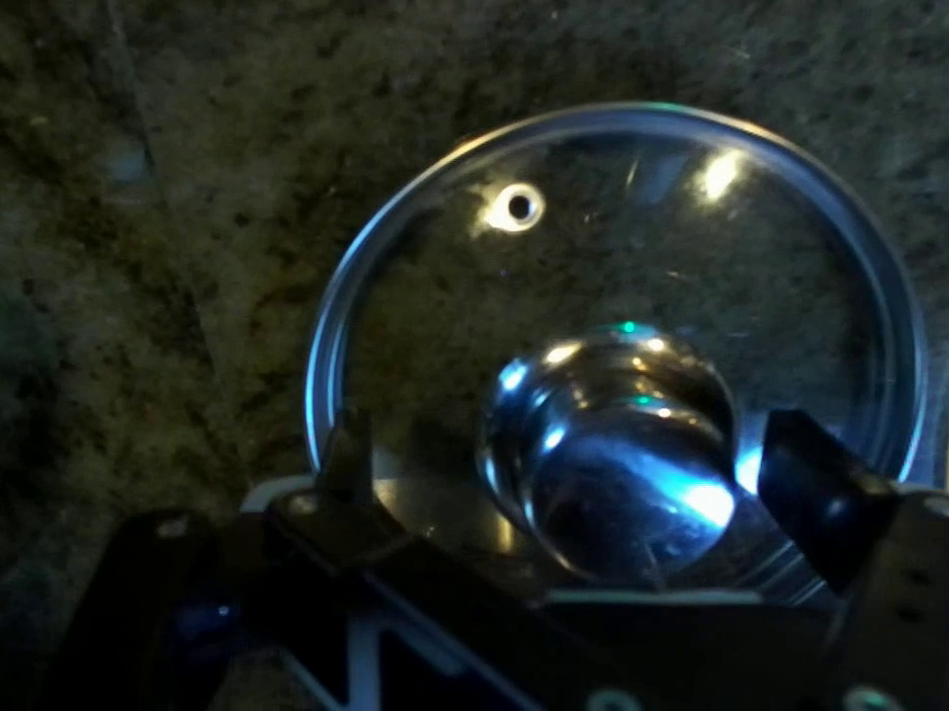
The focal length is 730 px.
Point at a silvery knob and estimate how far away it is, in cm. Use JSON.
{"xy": [629, 483], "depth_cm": 14.6}
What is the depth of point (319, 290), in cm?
18.8
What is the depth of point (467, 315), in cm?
18.7
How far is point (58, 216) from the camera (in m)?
0.185
